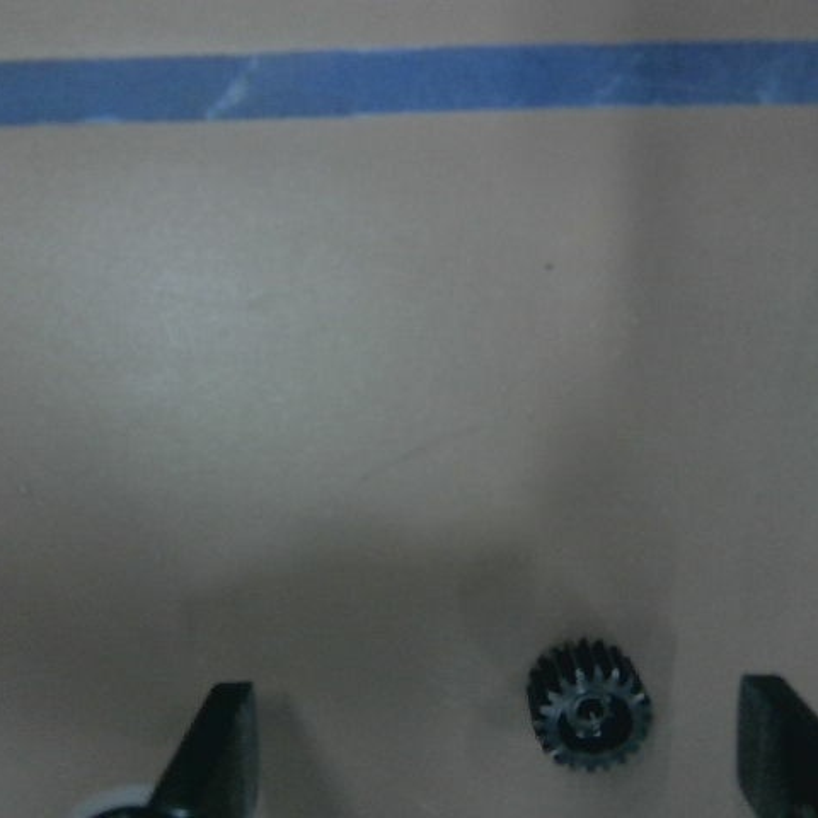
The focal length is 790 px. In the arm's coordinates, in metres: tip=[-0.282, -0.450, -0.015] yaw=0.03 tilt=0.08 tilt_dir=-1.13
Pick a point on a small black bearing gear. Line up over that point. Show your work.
Small black bearing gear: pixel (590, 706)
Spot straight below the gripper: (491, 695)
Gap right in the image ≈ 0.018 m
Gap up in the image ≈ 0.004 m
Image right, in the arm's axes = (cos(yaw), sin(yaw)) = (cos(0.03), sin(0.03)) = (1.000, 0.030)
Image up, in the arm's axes = (-sin(yaw), cos(yaw)) = (-0.030, 1.000)
Move = gap right * image right + gap up * image up = 0.018 * (1.000, 0.030) + 0.004 * (-0.030, 1.000) = (0.018, 0.005) m
Target = tip + move = (-0.282, -0.450) + (0.018, 0.005) = (-0.264, -0.445) m
Length of the move = sqrt(0.018^2 + 0.005^2) = 0.019 m
Already lined up (within 0.02 m)? 0.019 < 0.02, so yes
